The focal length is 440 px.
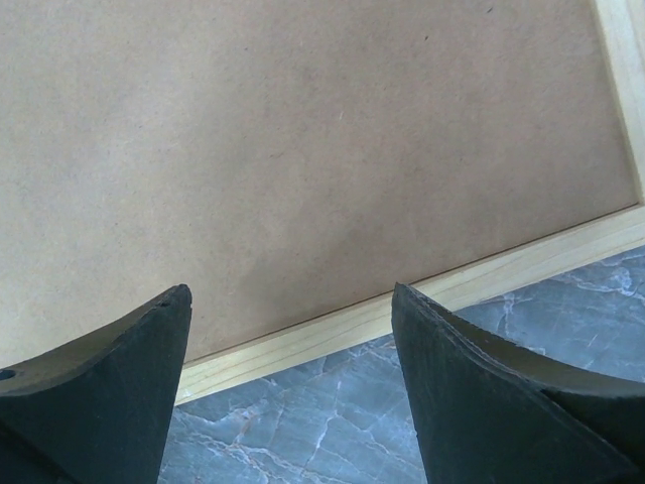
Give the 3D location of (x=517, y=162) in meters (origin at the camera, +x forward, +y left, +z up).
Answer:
(0.175, -0.076, 0.031)

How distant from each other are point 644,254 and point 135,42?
228 mm

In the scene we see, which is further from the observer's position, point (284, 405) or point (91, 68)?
point (284, 405)

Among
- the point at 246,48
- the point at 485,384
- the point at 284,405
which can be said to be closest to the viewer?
the point at 485,384

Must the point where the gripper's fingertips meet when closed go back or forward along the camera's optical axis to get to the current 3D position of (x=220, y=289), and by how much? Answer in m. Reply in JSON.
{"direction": "forward", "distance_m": 0.038}

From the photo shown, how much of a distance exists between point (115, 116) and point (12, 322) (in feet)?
0.35

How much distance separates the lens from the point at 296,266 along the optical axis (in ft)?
0.60

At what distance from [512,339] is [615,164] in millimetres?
83

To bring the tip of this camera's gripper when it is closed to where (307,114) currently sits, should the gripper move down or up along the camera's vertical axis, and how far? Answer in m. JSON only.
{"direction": "up", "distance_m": 0.068}

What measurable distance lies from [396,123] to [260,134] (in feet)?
0.18

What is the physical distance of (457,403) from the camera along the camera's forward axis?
0.09m

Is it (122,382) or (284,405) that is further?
(284,405)

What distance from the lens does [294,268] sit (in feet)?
0.60

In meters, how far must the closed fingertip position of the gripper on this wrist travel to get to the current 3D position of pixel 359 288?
0.05

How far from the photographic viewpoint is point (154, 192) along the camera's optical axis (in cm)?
17.9

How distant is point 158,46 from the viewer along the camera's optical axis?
167 millimetres

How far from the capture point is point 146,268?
185mm

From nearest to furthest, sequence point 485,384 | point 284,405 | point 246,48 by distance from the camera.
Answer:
point 485,384, point 246,48, point 284,405

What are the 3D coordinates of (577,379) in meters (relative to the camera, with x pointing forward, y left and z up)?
(0.073, -0.041, -0.022)

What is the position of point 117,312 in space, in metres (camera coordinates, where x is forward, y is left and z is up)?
(0.189, 0.092, -0.032)

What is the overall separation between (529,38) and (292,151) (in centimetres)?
9.7

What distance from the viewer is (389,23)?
0.17m

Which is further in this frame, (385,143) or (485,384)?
(385,143)

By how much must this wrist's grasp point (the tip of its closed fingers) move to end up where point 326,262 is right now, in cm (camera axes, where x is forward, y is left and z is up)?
(3.5, -1.3, 0.9)

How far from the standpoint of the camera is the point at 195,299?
7.38 inches

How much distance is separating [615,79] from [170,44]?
167mm

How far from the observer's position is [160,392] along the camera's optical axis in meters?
0.11
